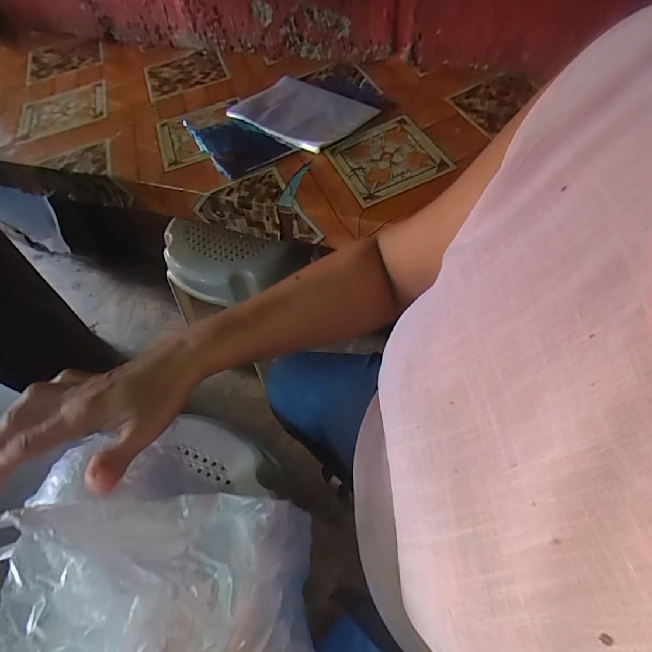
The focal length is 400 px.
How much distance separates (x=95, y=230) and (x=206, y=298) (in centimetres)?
75.1

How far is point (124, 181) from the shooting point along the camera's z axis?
566 mm

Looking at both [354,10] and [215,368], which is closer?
[215,368]

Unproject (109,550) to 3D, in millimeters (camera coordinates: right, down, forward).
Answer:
(-124, 128, 230)

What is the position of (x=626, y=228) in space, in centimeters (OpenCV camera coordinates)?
(11.5, -3.7, 15.5)

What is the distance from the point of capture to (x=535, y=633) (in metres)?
0.149

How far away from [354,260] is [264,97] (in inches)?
17.54

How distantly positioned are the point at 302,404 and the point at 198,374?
337mm

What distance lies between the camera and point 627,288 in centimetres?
14.8

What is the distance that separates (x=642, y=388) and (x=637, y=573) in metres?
0.060

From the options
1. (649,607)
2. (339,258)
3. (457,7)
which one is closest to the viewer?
(649,607)

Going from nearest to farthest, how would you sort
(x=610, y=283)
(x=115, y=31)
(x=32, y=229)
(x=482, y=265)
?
(x=610, y=283)
(x=482, y=265)
(x=115, y=31)
(x=32, y=229)

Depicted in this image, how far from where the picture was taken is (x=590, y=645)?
0.448 ft

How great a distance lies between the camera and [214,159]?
555mm

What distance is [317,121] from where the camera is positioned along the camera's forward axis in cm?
61.5

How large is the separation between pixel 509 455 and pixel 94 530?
0.227 metres

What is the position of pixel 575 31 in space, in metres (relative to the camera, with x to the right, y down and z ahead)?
(0.385, -0.454, 0.623)

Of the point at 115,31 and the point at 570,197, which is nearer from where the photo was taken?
the point at 570,197

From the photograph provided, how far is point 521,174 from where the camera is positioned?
213 mm

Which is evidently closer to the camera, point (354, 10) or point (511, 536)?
point (511, 536)

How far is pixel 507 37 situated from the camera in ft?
2.114

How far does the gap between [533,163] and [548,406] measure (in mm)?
123

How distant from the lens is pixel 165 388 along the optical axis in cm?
29.0
